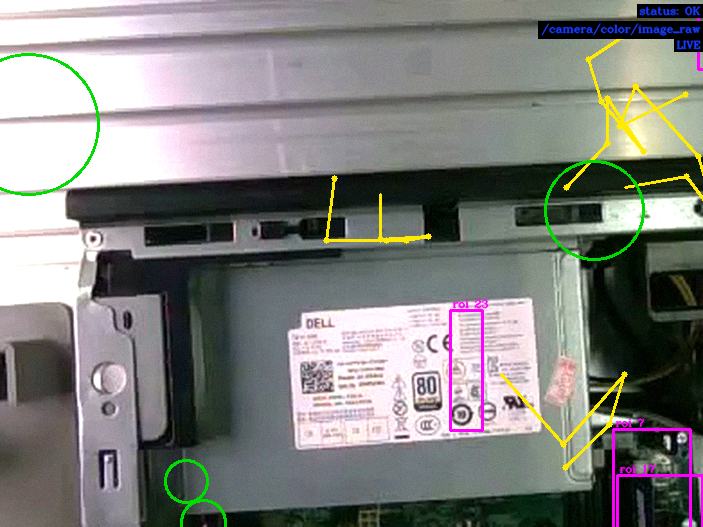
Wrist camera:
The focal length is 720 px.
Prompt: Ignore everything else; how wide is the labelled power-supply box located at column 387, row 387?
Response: about 3.0 inches

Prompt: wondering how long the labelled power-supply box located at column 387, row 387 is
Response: about 4.8 inches

